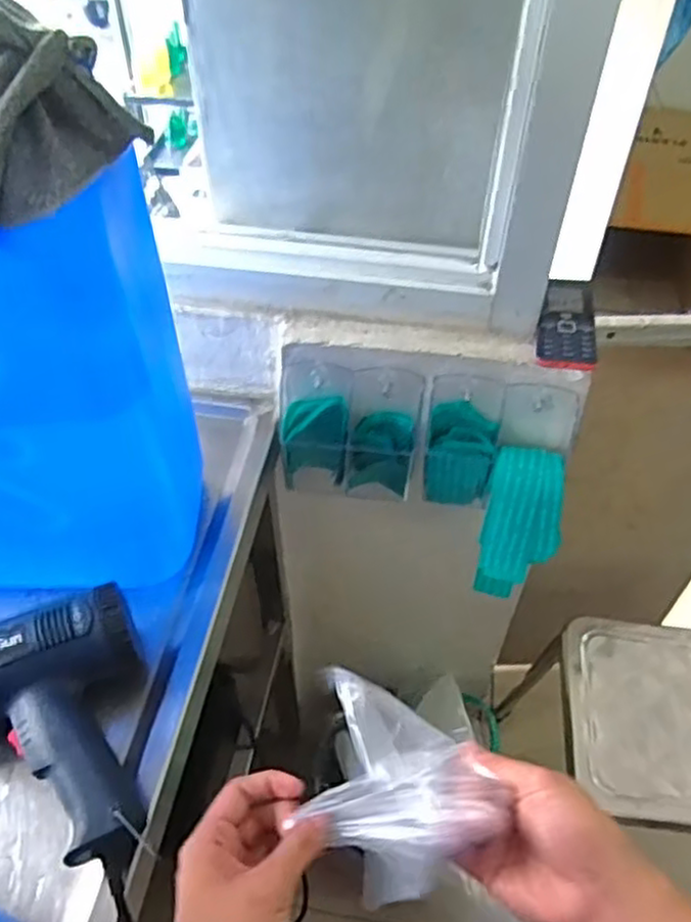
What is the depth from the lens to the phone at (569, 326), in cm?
70.0
